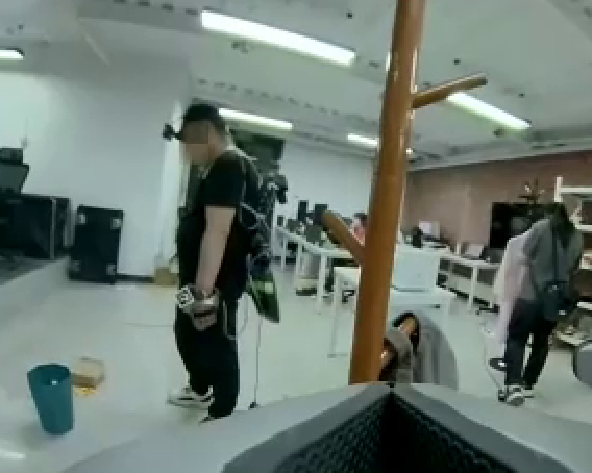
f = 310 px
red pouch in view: No.
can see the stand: Yes.
